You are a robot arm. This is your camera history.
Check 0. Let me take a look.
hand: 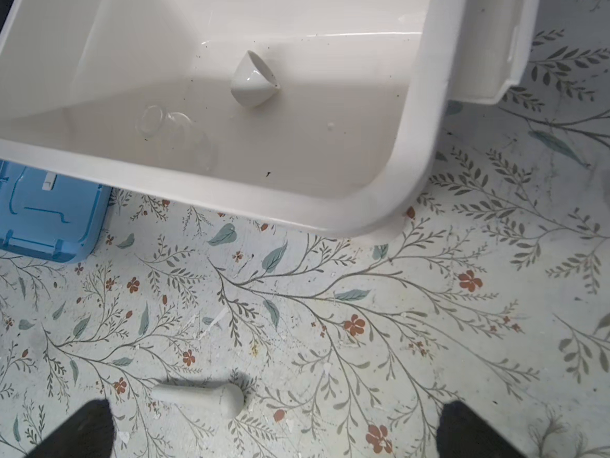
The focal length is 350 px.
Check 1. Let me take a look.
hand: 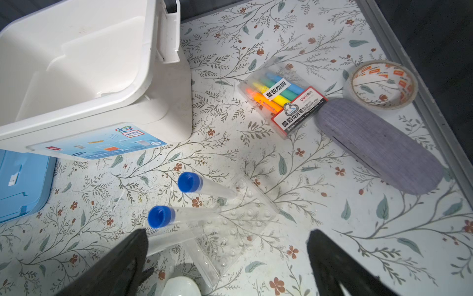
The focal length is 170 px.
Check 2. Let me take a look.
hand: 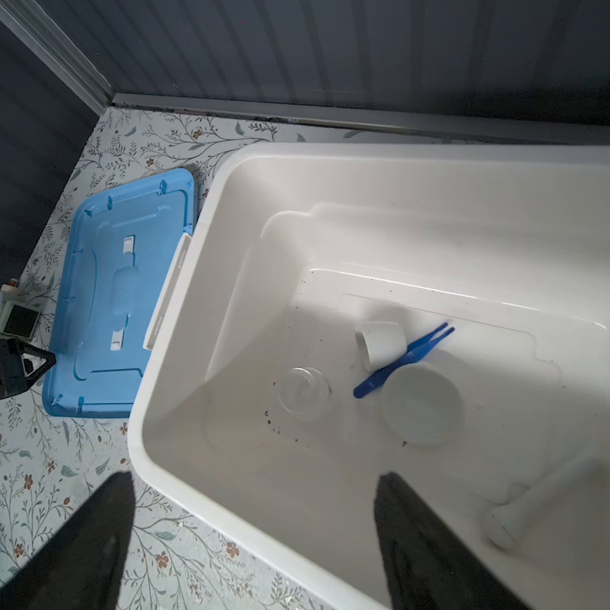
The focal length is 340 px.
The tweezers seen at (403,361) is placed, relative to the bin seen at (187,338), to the right in this shot.
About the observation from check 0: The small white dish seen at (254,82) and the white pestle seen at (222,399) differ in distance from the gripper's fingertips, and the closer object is the white pestle.
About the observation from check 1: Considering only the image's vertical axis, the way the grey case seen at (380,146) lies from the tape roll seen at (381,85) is down.
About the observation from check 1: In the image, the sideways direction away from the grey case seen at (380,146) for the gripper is left.
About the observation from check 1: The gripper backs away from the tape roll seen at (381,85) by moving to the left.
